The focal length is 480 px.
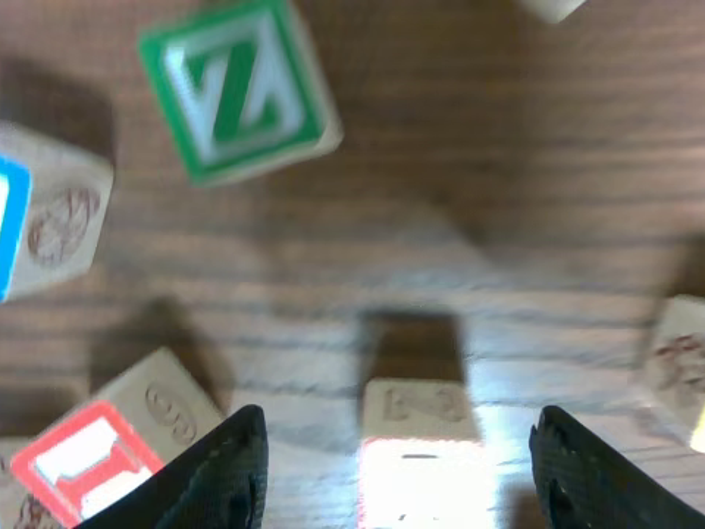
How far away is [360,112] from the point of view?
12.3cm

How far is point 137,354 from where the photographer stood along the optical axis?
14.2 centimetres

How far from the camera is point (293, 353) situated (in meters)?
0.139

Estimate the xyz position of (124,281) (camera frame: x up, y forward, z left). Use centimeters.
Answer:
(-0.5, 13.8, 6.3)

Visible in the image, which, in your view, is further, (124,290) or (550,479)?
(124,290)

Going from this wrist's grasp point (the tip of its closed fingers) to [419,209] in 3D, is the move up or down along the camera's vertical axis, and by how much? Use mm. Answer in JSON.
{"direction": "up", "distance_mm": 48}

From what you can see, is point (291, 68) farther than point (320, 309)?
No

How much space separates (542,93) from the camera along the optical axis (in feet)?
0.387

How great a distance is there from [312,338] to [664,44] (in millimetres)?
120

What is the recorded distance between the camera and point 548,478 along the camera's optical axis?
83 millimetres

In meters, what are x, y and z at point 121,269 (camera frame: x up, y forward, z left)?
(-0.001, 0.137, 0.063)

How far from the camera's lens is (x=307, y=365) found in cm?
13.9

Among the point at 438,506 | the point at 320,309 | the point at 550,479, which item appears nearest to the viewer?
the point at 550,479

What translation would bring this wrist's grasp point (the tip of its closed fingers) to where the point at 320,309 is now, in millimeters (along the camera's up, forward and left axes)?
(21, 40, 16)

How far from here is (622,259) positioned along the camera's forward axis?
12.5 centimetres

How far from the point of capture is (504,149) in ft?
0.399

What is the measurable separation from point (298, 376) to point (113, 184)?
72 millimetres

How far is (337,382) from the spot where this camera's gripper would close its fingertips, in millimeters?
46

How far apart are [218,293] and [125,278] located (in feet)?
0.085

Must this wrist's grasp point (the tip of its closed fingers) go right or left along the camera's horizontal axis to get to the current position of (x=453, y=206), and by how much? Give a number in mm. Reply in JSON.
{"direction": "right", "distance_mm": 19}

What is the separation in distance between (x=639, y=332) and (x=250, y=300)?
111 millimetres

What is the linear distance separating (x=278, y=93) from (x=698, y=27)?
0.346ft

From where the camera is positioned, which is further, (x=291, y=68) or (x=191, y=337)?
(x=191, y=337)

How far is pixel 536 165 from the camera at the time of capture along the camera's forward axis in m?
0.122

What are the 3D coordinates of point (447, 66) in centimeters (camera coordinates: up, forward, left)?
(5.0, 11.9, -2.4)

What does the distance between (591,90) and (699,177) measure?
3.8 cm

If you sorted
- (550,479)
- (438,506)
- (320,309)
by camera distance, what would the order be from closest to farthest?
(550,479)
(438,506)
(320,309)
